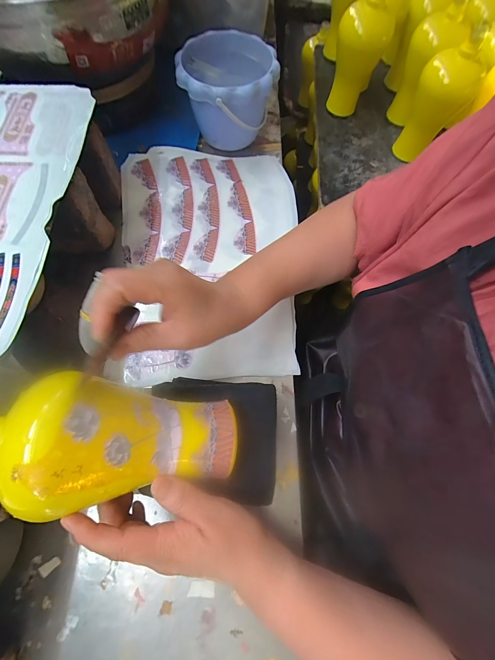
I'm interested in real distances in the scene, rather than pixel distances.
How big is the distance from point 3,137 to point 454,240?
481 mm

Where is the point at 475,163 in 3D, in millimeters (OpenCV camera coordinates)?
(148, -108, 183)

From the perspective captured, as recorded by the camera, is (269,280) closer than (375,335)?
No

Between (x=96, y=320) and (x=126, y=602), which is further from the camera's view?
(x=126, y=602)

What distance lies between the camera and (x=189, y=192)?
471 millimetres

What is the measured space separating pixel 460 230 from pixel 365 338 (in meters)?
0.10

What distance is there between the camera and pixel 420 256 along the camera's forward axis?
0.22 m

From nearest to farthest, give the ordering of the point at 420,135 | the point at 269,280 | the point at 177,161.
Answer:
the point at 269,280 → the point at 177,161 → the point at 420,135

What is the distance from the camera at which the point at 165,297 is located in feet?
0.66

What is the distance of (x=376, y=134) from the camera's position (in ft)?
2.20

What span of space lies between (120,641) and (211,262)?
0.45m

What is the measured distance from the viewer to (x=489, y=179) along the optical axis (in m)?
0.18

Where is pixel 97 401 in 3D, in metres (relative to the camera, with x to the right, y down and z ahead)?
(-0.110, 0.053, 0.206)

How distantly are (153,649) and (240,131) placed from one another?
0.68 metres

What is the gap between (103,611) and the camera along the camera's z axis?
0.948 ft

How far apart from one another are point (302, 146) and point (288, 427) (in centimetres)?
103.7

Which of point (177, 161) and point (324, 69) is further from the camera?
point (324, 69)

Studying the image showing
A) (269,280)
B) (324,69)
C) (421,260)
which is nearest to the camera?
(421,260)

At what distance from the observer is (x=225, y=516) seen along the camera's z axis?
22.4 cm

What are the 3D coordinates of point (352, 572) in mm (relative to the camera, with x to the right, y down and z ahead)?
(110, 255, 295)

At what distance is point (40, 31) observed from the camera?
13.24 inches

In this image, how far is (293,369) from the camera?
378mm

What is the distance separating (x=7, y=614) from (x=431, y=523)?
41.7cm
